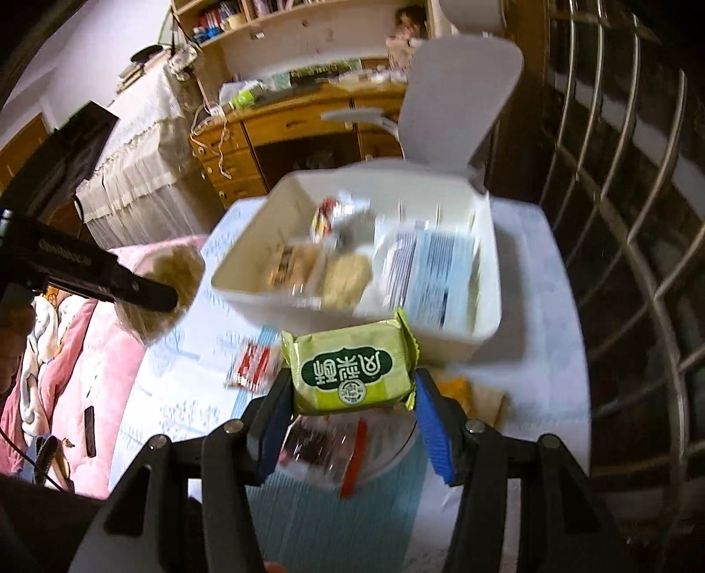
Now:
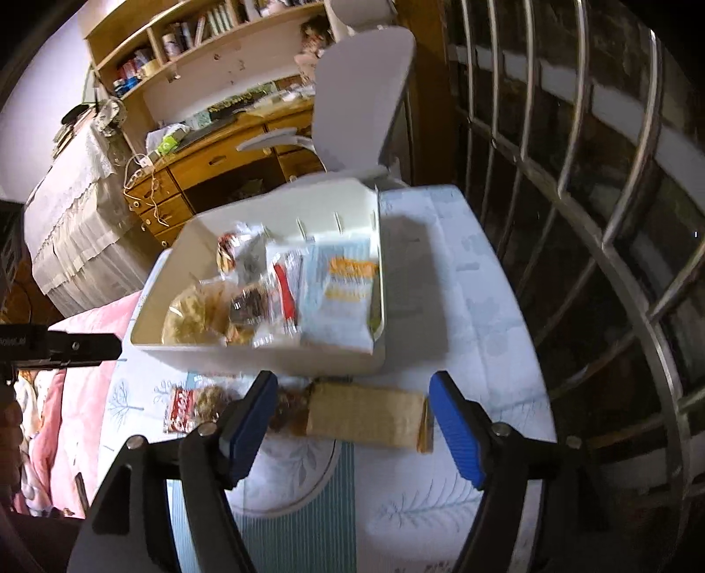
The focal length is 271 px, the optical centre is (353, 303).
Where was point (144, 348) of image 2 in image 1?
[225, 294]
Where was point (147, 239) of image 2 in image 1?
[204, 187]
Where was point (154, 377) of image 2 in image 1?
[219, 325]
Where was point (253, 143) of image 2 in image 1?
[337, 116]
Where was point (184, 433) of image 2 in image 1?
[250, 390]
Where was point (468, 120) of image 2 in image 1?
[555, 146]
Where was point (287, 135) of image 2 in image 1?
[373, 115]
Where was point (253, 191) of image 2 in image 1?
[321, 162]
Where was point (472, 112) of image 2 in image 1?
[560, 140]
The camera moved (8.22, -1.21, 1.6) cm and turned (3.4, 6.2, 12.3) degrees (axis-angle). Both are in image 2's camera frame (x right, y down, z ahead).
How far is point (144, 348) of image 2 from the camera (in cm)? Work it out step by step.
Match in image 1: (225, 294)
Lens distortion: too large to triangulate
Depth by eye ≈ 24.6 cm
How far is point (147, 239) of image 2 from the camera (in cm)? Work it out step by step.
Match in image 1: (204, 187)
Lens distortion: too large to triangulate
Depth by eye ≈ 117.4 cm
